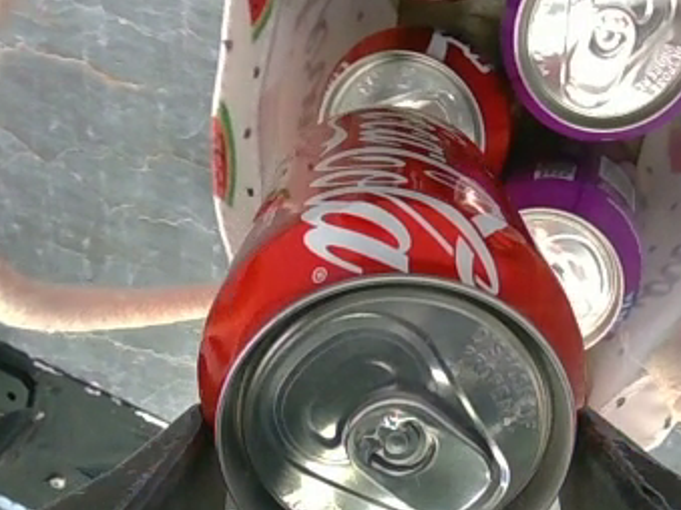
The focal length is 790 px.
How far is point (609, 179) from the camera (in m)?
0.271
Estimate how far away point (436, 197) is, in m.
0.132
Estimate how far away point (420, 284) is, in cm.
11.8
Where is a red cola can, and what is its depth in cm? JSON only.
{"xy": [394, 386], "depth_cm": 12.3}
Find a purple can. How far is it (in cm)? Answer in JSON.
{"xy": [613, 21], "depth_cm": 22.1}
